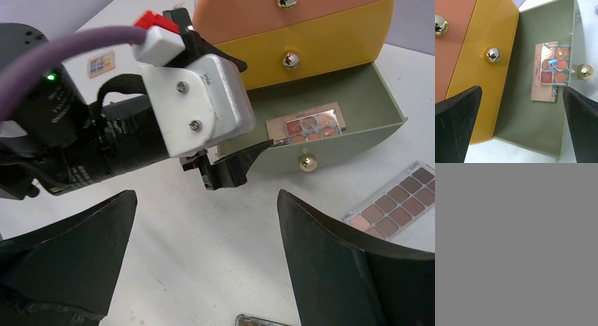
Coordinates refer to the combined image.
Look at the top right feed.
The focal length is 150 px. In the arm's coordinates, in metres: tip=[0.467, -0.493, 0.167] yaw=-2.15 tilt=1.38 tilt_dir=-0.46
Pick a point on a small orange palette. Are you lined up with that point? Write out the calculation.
Small orange palette: at (550, 69)
Spot straight below the gripper: (567, 113)
Error right in the image: about -0.004 m
Error up in the image: about 0.063 m
Image right, in the arm's axes = (cos(yaw), sin(yaw)) = (cos(-2.15), sin(-2.15)) = (-0.547, -0.837)
Image up, in the arm's axes = (-sin(yaw), cos(yaw)) = (0.837, -0.547)
Move = error right * image right + error up * image up = -0.004 * (-0.547, -0.837) + 0.063 * (0.837, -0.547) = (0.055, -0.031) m
Goal = tip + move = (0.467, -0.493) + (0.055, -0.031) = (0.522, -0.524) m
Distance to move = sqrt(0.055^2 + (-0.031)^2) = 0.063 m
Lined up (within 0.02 m)? 0.063 >= 0.02, so no
